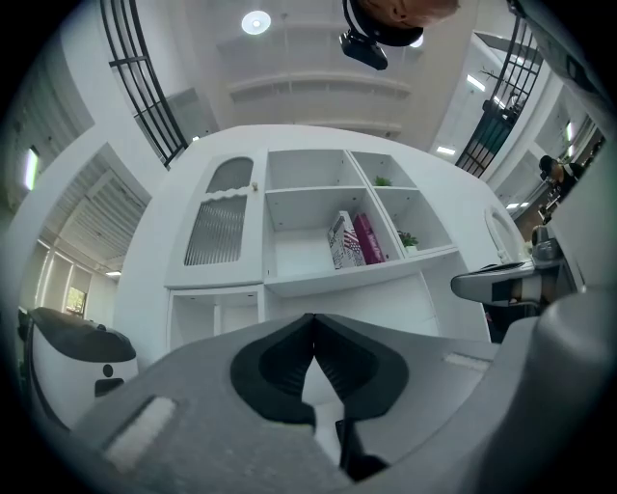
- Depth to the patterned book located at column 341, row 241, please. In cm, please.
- around 54.7cm
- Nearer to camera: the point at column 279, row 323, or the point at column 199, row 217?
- the point at column 279, row 323
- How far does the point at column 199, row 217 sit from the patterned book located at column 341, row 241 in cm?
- around 51.8cm
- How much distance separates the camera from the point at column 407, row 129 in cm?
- around 331.5cm
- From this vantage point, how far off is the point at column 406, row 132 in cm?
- around 339.9cm
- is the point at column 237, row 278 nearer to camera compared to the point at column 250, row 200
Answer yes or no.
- yes
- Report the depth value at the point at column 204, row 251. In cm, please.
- around 36.3cm
